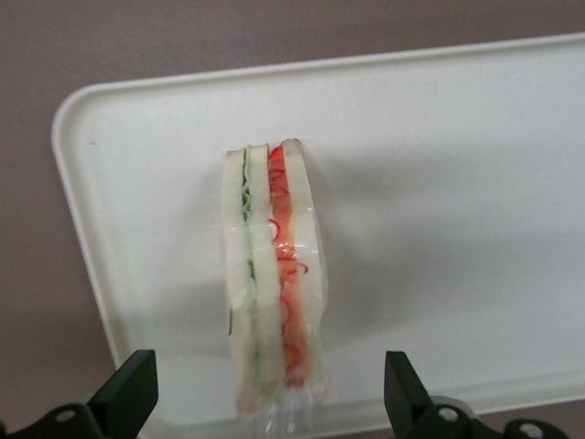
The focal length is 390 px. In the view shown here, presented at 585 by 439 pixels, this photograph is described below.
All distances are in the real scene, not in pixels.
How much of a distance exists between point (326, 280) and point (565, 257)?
0.177 metres

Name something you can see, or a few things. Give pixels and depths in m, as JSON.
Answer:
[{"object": "sandwich", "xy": [275, 276], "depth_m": 0.184}, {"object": "tray", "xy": [460, 186], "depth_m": 0.260}]

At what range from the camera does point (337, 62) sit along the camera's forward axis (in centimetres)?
23.4

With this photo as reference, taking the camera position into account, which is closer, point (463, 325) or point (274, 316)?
point (274, 316)

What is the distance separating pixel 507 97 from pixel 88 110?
0.858 feet

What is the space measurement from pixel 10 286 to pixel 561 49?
0.392m

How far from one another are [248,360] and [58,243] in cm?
16.8

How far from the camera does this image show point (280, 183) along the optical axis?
21.6cm

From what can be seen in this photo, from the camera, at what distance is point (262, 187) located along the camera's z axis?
21.3 centimetres

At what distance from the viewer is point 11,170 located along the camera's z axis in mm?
247

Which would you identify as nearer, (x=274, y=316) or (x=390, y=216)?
(x=274, y=316)

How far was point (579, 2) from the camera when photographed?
0.774 ft

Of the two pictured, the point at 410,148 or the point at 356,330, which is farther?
the point at 356,330

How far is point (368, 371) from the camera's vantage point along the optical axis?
29.1 cm

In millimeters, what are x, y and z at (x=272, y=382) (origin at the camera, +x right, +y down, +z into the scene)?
(-9, 73, 172)

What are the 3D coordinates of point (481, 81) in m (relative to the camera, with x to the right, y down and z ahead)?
(0.120, -0.087, 0.244)

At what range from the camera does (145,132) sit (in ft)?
0.795

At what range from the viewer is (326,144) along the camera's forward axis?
24.9cm
